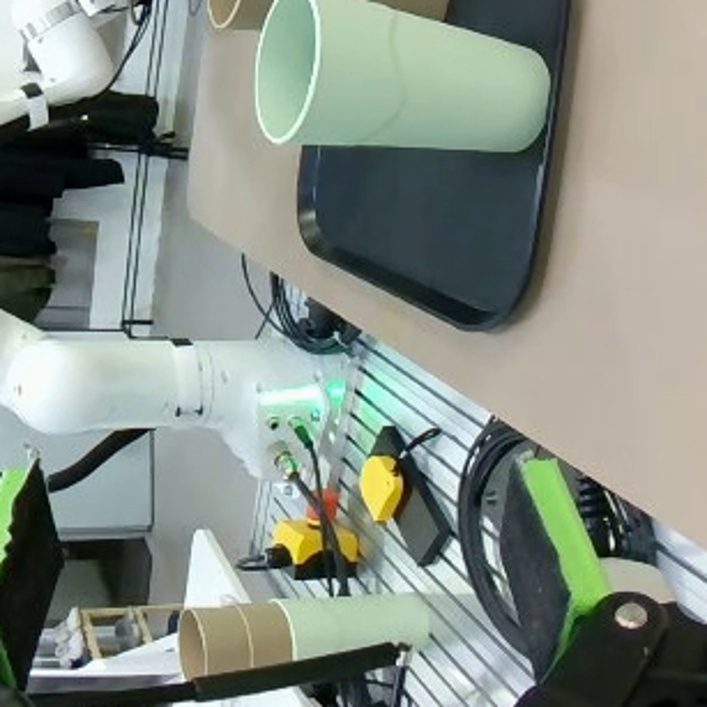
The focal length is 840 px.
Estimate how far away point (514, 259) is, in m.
0.499
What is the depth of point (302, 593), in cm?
97.0
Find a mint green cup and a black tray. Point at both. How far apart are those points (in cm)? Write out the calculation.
Mint green cup: at (353, 72), depth: about 41.0 cm
Black tray: at (429, 224), depth: about 59.4 cm
Gap across the image: about 10.3 cm
Depth gap = 59.4 - 41.0 = 18.4 cm
Distance = sqrt(gap across the image^2 + depth gap^2) = sqrt(10.3^2 + 18.4^2) = 21.1 cm
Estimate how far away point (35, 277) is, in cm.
395.5
